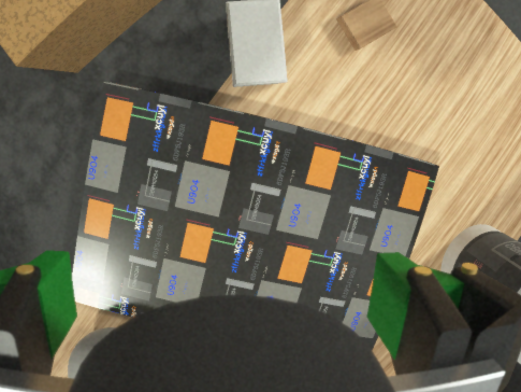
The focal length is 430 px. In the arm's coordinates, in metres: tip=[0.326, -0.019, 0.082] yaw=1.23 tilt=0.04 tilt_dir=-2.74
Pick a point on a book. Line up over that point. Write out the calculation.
Book: pixel (237, 209)
Spot straight below the gripper: (225, 197)
Offset right in the picture ~ 0.007 m
Offset up in the picture ~ -0.007 m
Picture right, in the arm's axes = (cos(yaw), sin(yaw)) = (cos(1.23), sin(1.23)) = (0.334, 0.942)
Picture up, in the arm's axes = (-sin(yaw), cos(yaw)) = (-0.942, 0.334)
Move = offset right * picture right + offset up * picture up = 0.007 * (0.334, 0.942) + (-0.007) * (-0.942, 0.334) = (0.009, 0.004) m
Goal = tip + move = (0.326, -0.019) + (0.009, 0.004) = (0.335, -0.015) m
Distance to move = sqrt(0.009**2 + 0.004**2) = 0.010 m
Lined up before the move (within 0.02 m)? 0.010 < 0.02, so yes
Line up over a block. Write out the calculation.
Block: pixel (256, 42)
Spot straight below the gripper: (225, 197)
Offset right in the picture ~ 0.013 m
Offset up in the picture ~ 0.080 m
Picture right, in the arm's axes = (cos(yaw), sin(yaw)) = (cos(1.23), sin(1.23)) = (0.334, 0.942)
Picture up, in the arm's axes = (-sin(yaw), cos(yaw)) = (-0.942, 0.334)
Move = offset right * picture right + offset up * picture up = 0.013 * (0.334, 0.942) + 0.080 * (-0.942, 0.334) = (-0.071, 0.039) m
Goal = tip + move = (0.326, -0.019) + (-0.071, 0.039) = (0.255, 0.020) m
Distance to move = sqrt((-0.071)**2 + 0.039**2) = 0.081 m
Lined up before the move (within 0.02 m)? 0.081 >= 0.02, so no
